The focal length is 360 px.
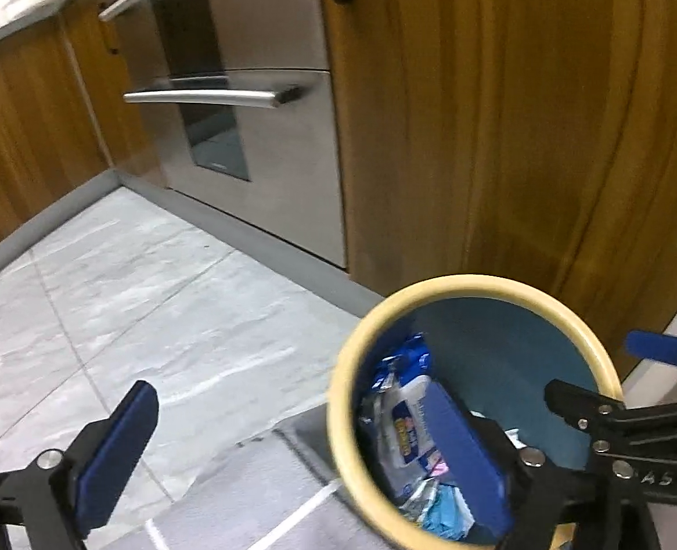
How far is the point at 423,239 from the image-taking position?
0.434 metres

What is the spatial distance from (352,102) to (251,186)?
29.2 cm

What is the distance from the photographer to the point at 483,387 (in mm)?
402

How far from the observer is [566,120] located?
0.239 metres

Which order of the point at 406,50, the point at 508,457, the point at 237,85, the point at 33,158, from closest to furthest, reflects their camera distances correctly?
the point at 508,457 → the point at 406,50 → the point at 237,85 → the point at 33,158

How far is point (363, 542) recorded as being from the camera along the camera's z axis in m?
0.196

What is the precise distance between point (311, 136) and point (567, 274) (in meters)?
0.353

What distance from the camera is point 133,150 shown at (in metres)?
0.891

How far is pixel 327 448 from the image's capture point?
26.0cm

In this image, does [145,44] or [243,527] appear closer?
[243,527]

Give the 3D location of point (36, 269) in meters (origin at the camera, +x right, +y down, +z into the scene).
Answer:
(-0.956, -0.028, 0.839)

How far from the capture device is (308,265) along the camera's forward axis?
655 millimetres

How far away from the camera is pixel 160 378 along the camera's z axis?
22.29 inches

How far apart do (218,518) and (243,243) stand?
637mm

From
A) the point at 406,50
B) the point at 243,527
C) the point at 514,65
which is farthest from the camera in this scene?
the point at 406,50

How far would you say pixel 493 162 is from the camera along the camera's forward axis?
1.032 ft

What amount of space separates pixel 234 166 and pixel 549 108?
0.521 metres

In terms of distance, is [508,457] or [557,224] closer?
[508,457]

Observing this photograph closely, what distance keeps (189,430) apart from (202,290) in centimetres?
32.5

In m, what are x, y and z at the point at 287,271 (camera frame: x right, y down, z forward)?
(-0.103, -0.007, 0.719)

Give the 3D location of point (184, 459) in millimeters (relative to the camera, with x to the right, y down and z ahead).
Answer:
(-227, 283, 456)

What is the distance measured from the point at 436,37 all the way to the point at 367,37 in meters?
0.077

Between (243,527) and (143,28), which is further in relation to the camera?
(143,28)
